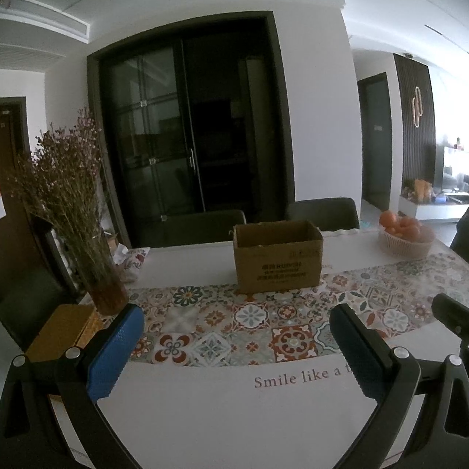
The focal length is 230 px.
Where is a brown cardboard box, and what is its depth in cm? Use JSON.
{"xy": [276, 255], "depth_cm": 56.3}
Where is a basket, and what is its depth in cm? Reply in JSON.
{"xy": [391, 244], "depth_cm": 68.2}
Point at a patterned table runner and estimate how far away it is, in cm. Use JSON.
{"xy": [211, 325], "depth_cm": 52.7}
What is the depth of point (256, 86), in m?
1.483
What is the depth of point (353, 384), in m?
0.325
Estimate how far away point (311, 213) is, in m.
0.964
